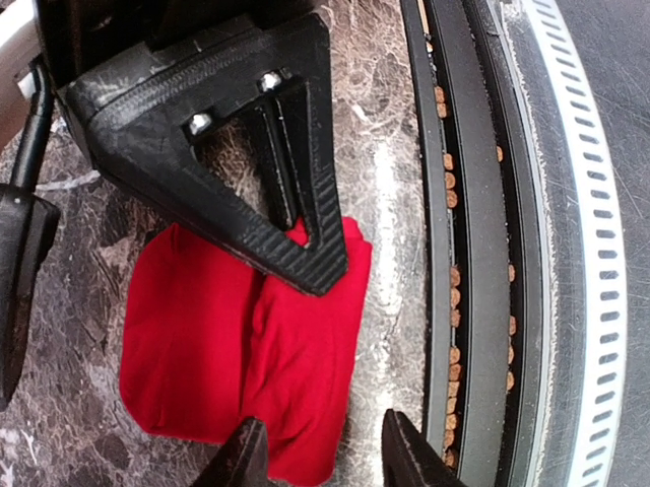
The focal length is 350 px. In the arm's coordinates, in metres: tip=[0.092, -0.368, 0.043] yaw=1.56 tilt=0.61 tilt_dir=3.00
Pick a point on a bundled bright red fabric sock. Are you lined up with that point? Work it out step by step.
Bundled bright red fabric sock: at (226, 345)
Spot straight below the gripper: (319, 412)
Gap right in the image ≈ -0.031 m
Gap up in the image ≈ 0.022 m
Image right, in the arm's axes = (cos(yaw), sin(yaw)) = (cos(1.56), sin(1.56)) = (0.011, 1.000)
Image up, in the arm's axes = (-sin(yaw), cos(yaw)) = (-1.000, 0.011)
Move = gap right · image right + gap up · image up = -0.031 · (0.011, 1.000) + 0.022 · (-1.000, 0.011) = (-0.022, -0.031) m
Goal = tip + move = (0.092, -0.368) + (-0.022, -0.031) = (0.070, -0.399) m
Length of the move = √((-0.022)² + (-0.031)²) = 0.038 m
Lined up (within 0.02 m)? 0.038 ≥ 0.02, so no
